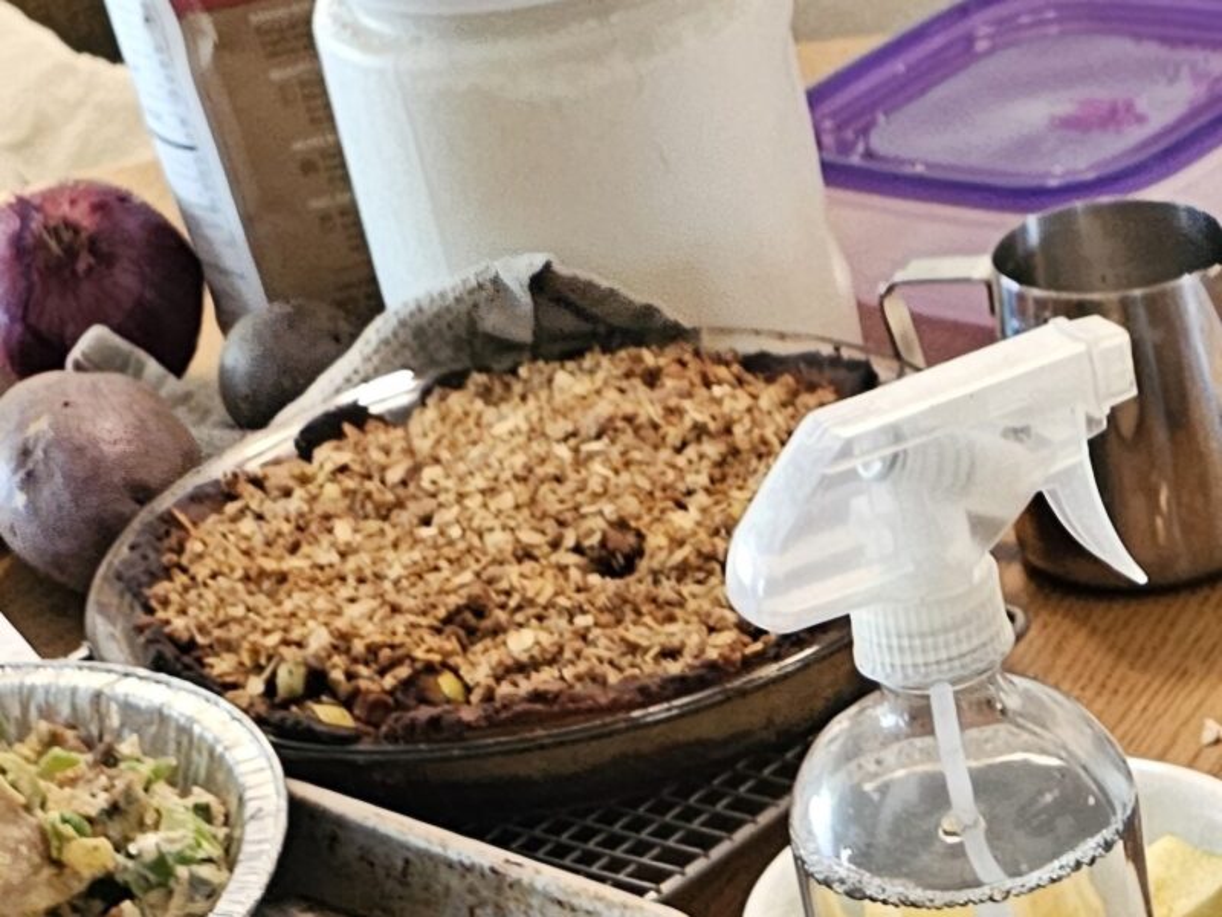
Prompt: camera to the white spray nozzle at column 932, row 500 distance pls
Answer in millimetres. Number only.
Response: 604

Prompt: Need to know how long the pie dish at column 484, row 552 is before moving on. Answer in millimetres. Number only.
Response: 229

